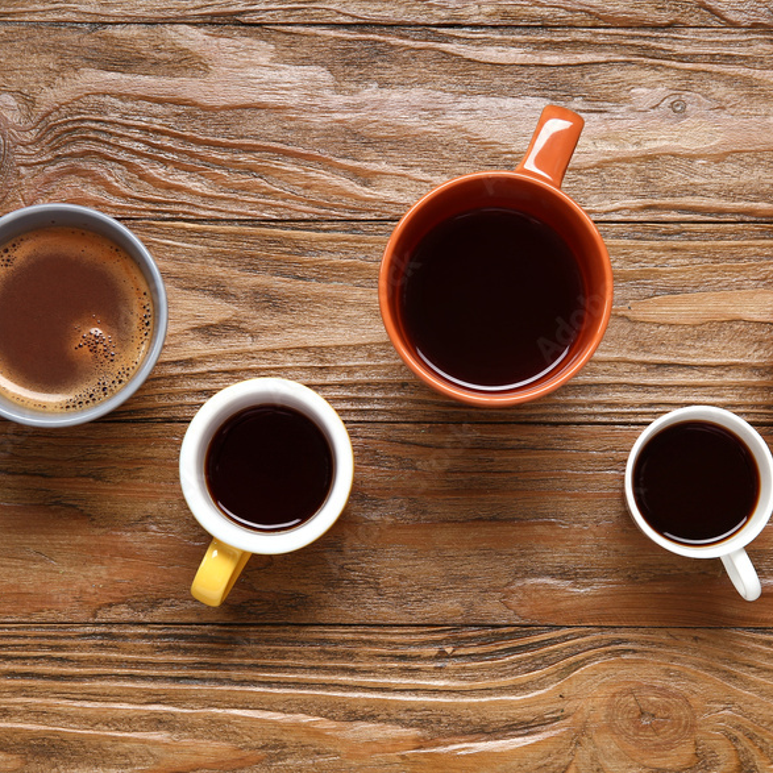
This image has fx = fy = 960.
Q: Would you mind estimating how wide the white cup with yellow handle at column 262, row 476 is? A rough figure will do.
A: around 7 centimeters
Q: Would you mind estimating how wide the orange cup at column 536, row 206 is? A rough figure will do.
A: around 8 centimeters
Q: Before I go further, how long is the orange cup at column 536, row 206? A rough figure will do.
A: around 11 centimeters
Q: What's the distance from my viewpoint to the white cup with yellow handle at column 262, row 476? A rough figure will do.
A: around 39 centimeters
